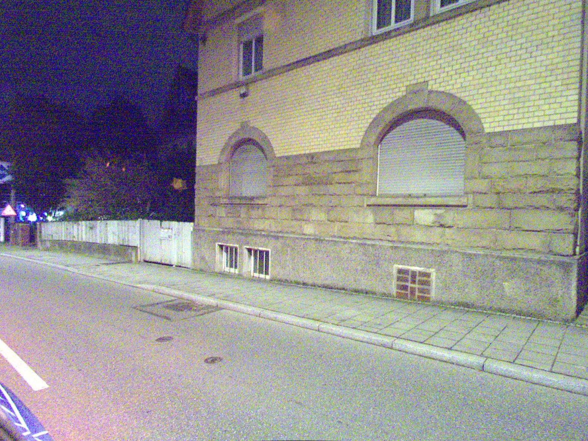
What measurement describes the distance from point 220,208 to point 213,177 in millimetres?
912

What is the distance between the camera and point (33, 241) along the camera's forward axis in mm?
25979

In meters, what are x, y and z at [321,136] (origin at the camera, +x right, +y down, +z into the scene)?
(0.59, -1.74, 7.83)

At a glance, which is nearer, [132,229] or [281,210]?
[281,210]

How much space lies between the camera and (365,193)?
707 cm

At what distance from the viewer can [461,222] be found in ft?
19.2

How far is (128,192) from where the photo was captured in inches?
718

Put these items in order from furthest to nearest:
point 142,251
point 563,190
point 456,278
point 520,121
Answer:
point 142,251 > point 456,278 > point 520,121 > point 563,190

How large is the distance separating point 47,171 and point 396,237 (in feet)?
96.8

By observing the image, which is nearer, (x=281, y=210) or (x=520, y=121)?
(x=520, y=121)

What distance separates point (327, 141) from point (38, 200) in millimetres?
30962

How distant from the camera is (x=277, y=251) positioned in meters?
8.58

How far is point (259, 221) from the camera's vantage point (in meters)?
9.08

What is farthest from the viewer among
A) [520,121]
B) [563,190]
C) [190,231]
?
[190,231]

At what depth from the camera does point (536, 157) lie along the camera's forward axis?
516cm

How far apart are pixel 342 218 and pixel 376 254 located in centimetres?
106

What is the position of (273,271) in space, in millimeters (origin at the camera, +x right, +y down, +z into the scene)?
(-490, 1180, 8664)

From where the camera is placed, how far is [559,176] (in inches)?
196

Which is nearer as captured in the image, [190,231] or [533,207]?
[533,207]

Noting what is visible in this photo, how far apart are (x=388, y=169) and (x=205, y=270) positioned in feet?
20.1

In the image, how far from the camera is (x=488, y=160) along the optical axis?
5569 mm

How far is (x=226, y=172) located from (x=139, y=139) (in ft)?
113

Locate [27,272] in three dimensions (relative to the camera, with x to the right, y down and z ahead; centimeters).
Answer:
(-872, 166, 1218)
